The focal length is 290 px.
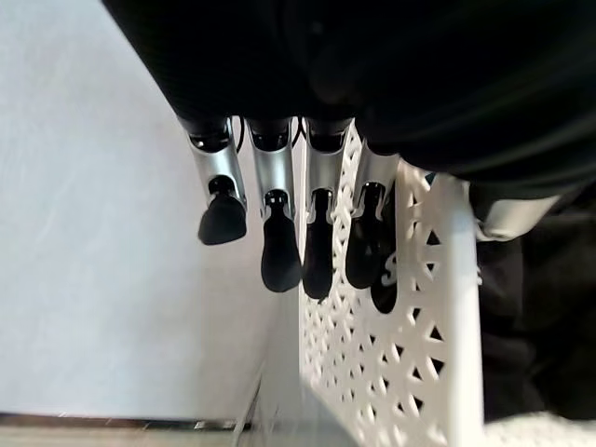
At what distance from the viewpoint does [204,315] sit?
0.56 metres

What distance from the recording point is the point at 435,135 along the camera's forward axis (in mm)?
68

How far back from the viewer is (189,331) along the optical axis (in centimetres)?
55.6

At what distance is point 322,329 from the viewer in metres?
0.25

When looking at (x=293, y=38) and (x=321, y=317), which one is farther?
(x=321, y=317)

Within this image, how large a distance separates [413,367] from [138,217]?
49.6cm

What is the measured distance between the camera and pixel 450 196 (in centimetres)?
11.8

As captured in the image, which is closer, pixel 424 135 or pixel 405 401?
pixel 424 135

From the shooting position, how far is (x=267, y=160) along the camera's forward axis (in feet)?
0.44

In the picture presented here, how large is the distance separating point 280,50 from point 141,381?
2.147ft

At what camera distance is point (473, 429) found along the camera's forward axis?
0.10 meters

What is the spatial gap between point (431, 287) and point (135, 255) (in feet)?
1.69

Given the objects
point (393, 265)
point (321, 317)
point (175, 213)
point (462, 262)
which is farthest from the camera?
point (175, 213)

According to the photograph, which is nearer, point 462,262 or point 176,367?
point 462,262

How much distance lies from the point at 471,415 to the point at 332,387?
0.14 metres

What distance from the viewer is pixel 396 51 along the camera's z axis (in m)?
0.06

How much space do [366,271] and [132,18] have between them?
0.13 m

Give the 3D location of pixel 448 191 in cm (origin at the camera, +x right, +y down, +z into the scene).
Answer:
(5.8, -2.0, 11.8)

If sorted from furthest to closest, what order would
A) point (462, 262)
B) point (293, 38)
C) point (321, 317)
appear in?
point (321, 317), point (462, 262), point (293, 38)

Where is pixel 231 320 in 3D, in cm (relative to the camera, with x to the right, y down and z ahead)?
(-14.3, 15.7, 57.0)

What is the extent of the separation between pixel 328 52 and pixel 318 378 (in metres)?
0.24

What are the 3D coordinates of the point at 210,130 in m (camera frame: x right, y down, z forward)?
(-0.035, -0.042, 0.110)

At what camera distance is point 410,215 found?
130mm
